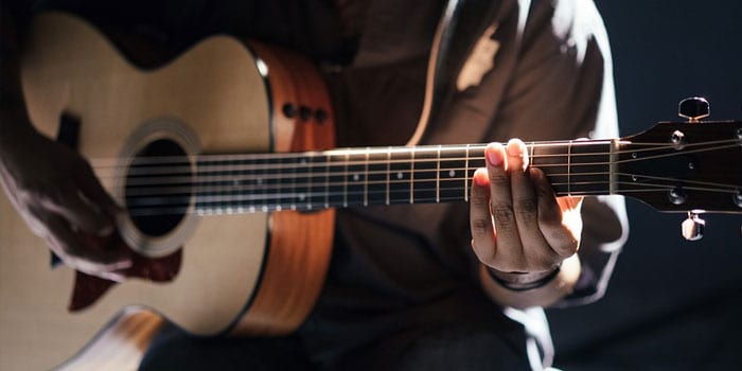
Query: How far does the guitar neck lie from the point of view of this shot in centimetres?
Result: 117.6 cm
Query: Hey, how wide's the guitar neck in centimetres?
Result: 5.3 cm
Query: Please determine how far apart the guitar headstock located at (685, 165) and the guitar neck located at (365, 178) are. Measure in centimetres.
Result: 31.4 cm
Query: Next: overall length of the guitar neck. Measure in centimetres.
Result: 44.8 cm
